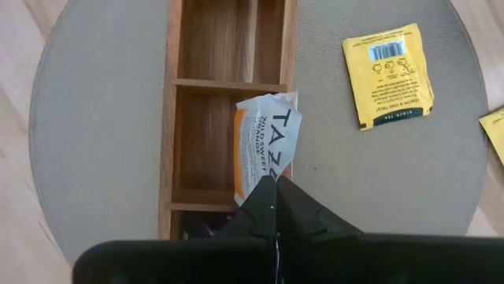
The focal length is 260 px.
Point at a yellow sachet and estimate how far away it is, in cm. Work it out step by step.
Location: (383, 54)
Edge pixels: (379, 33), (398, 119)
Span in the image = sqrt((398 - 379)**2 + (119 - 33)**2) = 88 px
Physical span ~ 7.2 cm
Distance from the camera = focal length * physical span / span in the image = 260 * 7.2 / 88 = 21.3 cm
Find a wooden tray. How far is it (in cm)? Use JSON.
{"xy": [231, 40], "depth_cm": 19.6}
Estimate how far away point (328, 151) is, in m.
0.211
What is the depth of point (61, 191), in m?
0.201
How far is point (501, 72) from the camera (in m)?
0.218
